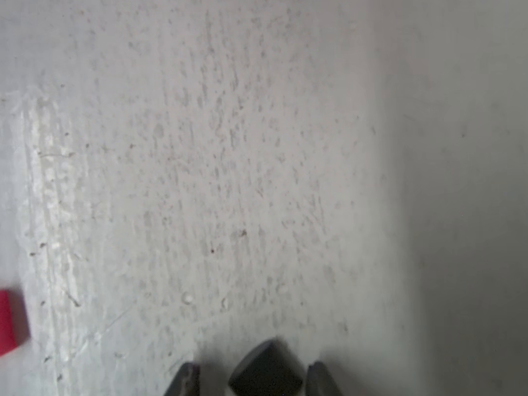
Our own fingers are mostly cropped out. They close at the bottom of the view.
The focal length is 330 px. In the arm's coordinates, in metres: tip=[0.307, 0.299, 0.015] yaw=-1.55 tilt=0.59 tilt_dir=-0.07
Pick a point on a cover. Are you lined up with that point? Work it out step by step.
Cover: at (266, 383)
Where the gripper would land: (255, 381)
Error right in the image ≈ 0.003 m
Error up in the image ≈ 0.000 m
Image right, in the arm's axes = (cos(yaw), sin(yaw)) = (cos(-1.55), sin(-1.55)) = (0.021, -1.000)
Image up, in the arm's axes = (-sin(yaw), cos(yaw)) = (1.000, 0.021)
Move = error right × image right + error up × image up = 0.003 × (0.021, -1.000) + 0.000 × (1.000, 0.021) = (0.000, -0.003) m
New position = tip + move = (0.307, 0.299) + (0.000, -0.003) = (0.307, 0.296) m
Distance to move = √(0.000² + (-0.003)²) = 0.003 m
Lined up (within 0.02 m)? 0.003 < 0.02, so yes
